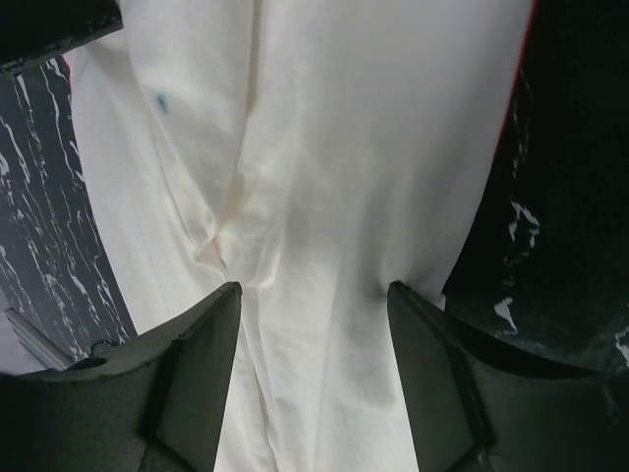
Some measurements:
Which sits closer to the camera, the spot at x=393, y=80 or the spot at x=261, y=305, in this frame? The spot at x=393, y=80.
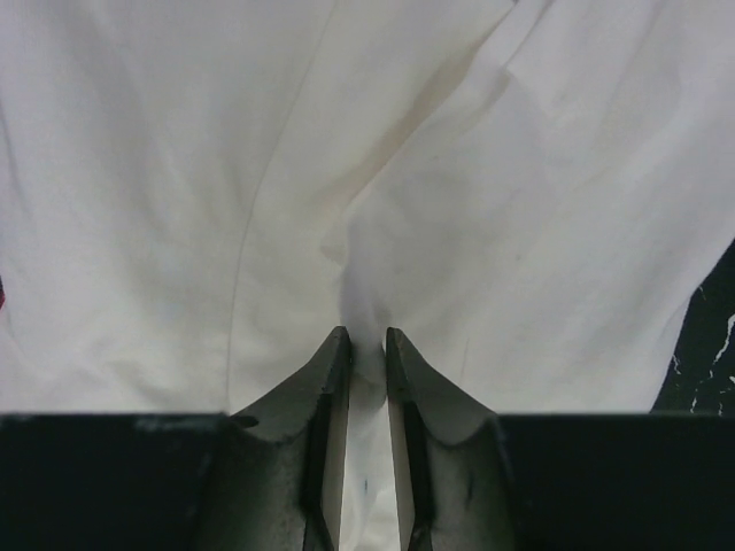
Which sits closer to the camera, the spot at x=481, y=105 or the spot at x=639, y=366, in this frame? The spot at x=481, y=105.
